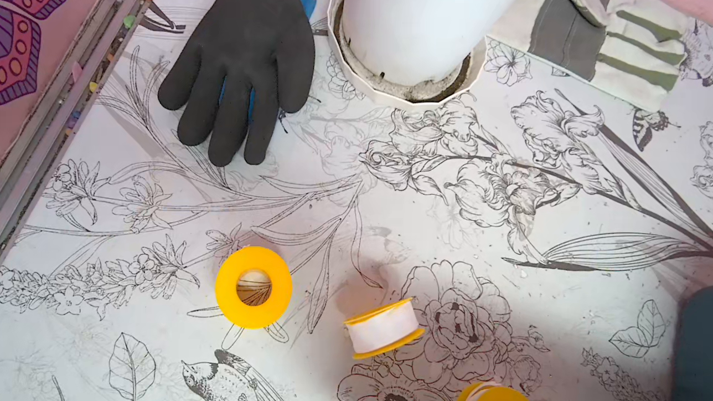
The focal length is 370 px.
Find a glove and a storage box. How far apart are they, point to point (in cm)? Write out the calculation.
Glove: pixel (243, 64), depth: about 33.0 cm
Storage box: pixel (708, 386), depth: about 30.3 cm
Gap in the image plane: about 46.2 cm
Depth gap = 33.0 - 30.3 = 2.7 cm
Total distance = sqrt(gap in the image plane^2 + depth gap^2) = sqrt(46.2^2 + 2.7^2) = 46.3 cm
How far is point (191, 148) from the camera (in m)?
0.334
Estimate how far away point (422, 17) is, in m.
0.287
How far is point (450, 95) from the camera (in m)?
0.379
